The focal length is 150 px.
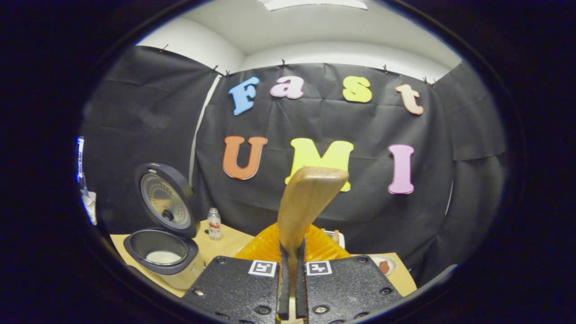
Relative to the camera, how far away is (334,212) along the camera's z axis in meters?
0.69

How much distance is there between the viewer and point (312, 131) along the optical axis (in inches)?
32.15

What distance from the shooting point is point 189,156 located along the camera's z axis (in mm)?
886

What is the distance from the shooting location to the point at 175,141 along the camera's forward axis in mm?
743

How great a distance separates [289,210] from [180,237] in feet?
1.47

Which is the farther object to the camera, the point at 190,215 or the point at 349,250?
the point at 349,250

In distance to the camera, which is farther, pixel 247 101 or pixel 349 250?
pixel 247 101

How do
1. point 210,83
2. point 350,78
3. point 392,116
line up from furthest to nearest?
point 210,83
point 350,78
point 392,116

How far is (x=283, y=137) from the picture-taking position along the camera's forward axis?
0.84 meters

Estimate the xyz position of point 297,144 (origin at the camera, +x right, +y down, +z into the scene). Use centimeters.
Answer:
(4.8, -13.5, 82.0)

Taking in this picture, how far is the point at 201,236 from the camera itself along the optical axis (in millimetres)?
573

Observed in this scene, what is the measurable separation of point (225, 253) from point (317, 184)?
2.171 ft

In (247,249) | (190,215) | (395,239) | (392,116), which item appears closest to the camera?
(247,249)

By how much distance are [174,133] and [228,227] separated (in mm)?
786

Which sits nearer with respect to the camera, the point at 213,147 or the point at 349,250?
the point at 349,250

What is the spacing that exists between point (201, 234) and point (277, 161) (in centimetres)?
65.2

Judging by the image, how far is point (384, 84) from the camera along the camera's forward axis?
73.0 centimetres

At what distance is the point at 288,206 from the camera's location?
0.301 feet

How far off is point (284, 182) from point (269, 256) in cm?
70.8

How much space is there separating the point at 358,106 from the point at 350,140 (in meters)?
0.28

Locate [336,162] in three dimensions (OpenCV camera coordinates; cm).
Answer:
(25.6, -1.4, 75.0)

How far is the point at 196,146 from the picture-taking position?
949mm

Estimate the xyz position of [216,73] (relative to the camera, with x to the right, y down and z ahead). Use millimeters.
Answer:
(-663, -949, 943)
